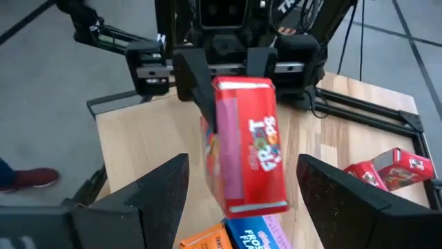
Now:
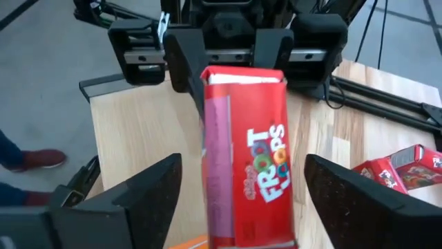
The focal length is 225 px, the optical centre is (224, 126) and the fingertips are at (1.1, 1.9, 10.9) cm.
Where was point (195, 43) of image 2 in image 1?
[199, 60]
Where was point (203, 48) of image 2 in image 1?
[206, 64]
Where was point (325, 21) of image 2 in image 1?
[301, 40]
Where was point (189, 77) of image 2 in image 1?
[194, 88]
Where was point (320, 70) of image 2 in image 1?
[300, 79]
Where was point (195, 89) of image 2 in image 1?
[200, 97]
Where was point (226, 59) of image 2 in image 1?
[223, 72]
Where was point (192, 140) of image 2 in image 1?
[191, 150]
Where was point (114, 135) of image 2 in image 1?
[120, 148]
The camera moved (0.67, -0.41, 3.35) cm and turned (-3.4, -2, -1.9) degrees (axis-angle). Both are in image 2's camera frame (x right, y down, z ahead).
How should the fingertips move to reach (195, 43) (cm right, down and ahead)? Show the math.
In image 1: (199, 60)
Lens distortion: small
Corrected for the turn = (199, 60) rotated by (3.4, 2, 1.9) degrees = (209, 45)
Parallax in x = 209 - 195 = 14 px
Pixels from centre = 209 - 224 = -15 px
Depth = (focal length × move right - pixels from centre × move ahead) / parallax = (225 × 0.67 - (-15) × 3.35) / 14 = (150.75 - (-50.25)) / 14 = 201 / 14 = 14.4 cm
Right of the camera = (x - centre x) × depth / focal length = (195 - 224) × 14.4 / 225 = -1.9 cm
Down from the camera = (y - centre y) × depth / focal length = (43 - 126) × 14.4 / 225 = -5.3 cm
From the fingertips = (right, down, depth) - fingertips = (-1.9, -5.3, 14.4) - (1.1, 1.9, 10.9) = (-3.0, -7.2, 3.5) cm
Between the fingers? no
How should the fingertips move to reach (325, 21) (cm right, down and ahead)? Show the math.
In image 1: (301, 40)
Lens distortion: small, but there's too little parallax to triangulate reliably
Depth ≈ 18.3 cm
Right of the camera ≈ 8.4 cm
Down from the camera ≈ -8.6 cm
From the fingertips = (right, down, depth) - fingertips = (8.4, -8.6, 18.3) - (1.1, 1.9, 10.9) = (7.3, -10.5, 7.4) cm
Between the fingers? no
